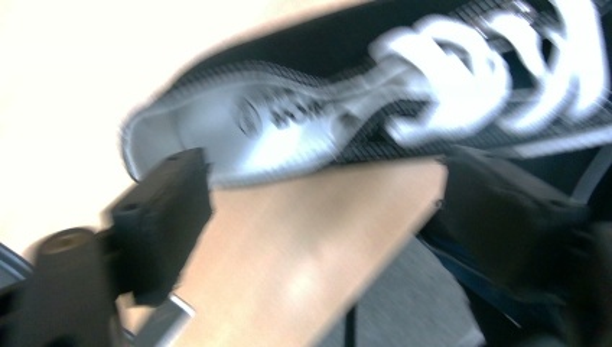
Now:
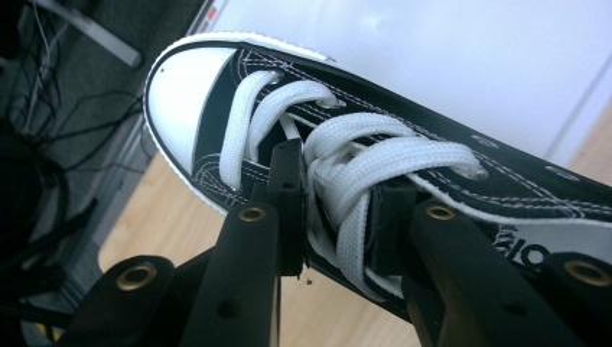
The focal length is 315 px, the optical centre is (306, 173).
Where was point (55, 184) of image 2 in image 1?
out of view
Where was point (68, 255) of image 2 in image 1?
out of view
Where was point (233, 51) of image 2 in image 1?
out of view
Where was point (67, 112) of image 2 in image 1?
out of view
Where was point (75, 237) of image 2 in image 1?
out of view
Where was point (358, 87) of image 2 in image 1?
out of view
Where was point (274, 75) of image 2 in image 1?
out of view
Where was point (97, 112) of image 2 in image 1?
out of view
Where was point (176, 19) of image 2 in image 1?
out of view
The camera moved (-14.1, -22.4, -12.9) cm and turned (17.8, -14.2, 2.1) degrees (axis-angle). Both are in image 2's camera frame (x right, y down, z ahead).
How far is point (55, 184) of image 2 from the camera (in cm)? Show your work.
Match in image 1: out of view, so can't triangulate
Estimated depth ≈ 141.5 cm
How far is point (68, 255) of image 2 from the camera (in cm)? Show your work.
Match in image 1: out of view, so can't triangulate
Estimated depth ≈ 133.5 cm
